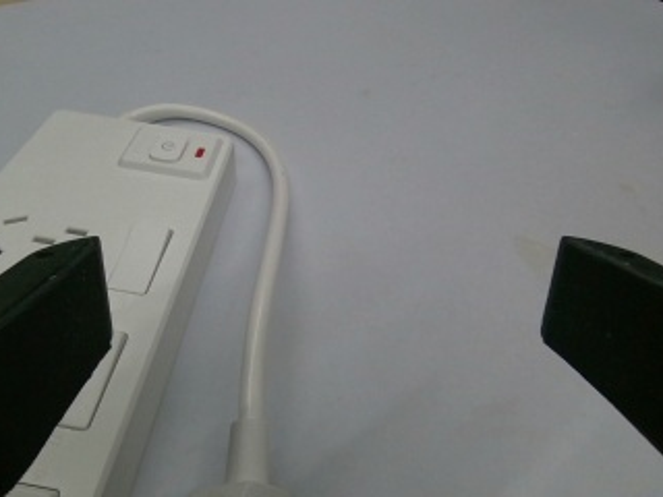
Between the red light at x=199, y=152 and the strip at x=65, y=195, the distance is 2.2 inches.
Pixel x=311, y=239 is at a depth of 8.0 inches.
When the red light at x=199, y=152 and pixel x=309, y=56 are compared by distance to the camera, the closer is the red light at x=199, y=152.
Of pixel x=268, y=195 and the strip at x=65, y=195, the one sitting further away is pixel x=268, y=195.
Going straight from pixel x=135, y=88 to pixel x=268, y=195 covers 4.7 inches.
